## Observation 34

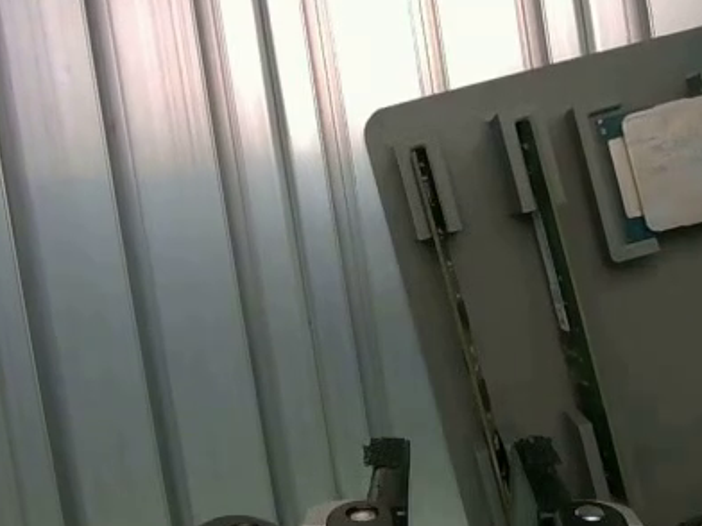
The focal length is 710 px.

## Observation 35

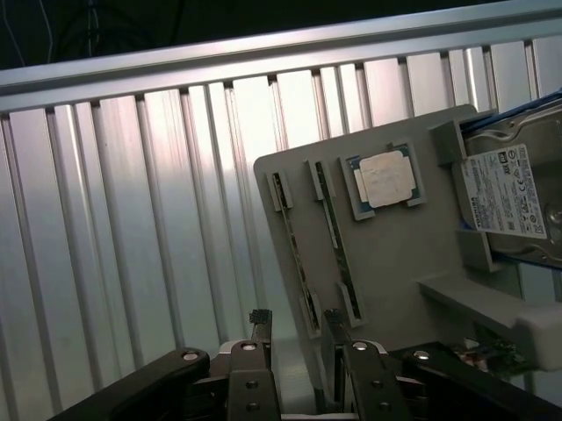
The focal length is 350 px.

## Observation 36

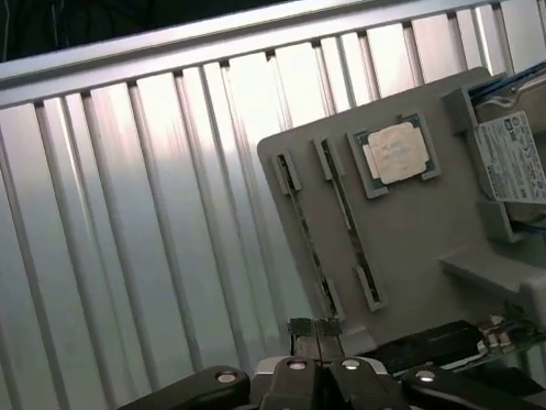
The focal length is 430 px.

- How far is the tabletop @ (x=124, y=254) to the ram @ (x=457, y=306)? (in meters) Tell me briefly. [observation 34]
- Straight line: 0.127 meters.
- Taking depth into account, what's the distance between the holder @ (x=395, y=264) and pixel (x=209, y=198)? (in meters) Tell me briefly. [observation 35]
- About 0.177 meters.
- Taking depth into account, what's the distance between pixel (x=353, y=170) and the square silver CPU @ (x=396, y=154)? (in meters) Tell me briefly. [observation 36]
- They're about 0.037 meters apart.
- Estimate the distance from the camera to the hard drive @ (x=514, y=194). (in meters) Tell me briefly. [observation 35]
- Close to 0.232 meters.
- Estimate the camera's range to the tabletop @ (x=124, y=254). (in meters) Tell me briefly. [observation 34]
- 0.275 meters or so.
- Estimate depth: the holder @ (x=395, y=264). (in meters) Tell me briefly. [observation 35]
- Approximately 0.308 meters.
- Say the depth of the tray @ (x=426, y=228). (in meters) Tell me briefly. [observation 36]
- It's 0.358 meters away.
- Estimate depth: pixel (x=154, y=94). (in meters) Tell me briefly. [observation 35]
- About 0.311 meters from the camera.
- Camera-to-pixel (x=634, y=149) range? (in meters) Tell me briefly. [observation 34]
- It's 0.235 meters away.
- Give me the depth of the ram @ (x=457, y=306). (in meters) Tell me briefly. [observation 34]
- The ram @ (x=457, y=306) sits about 0.254 meters away.
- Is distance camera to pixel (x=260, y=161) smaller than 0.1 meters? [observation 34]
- no
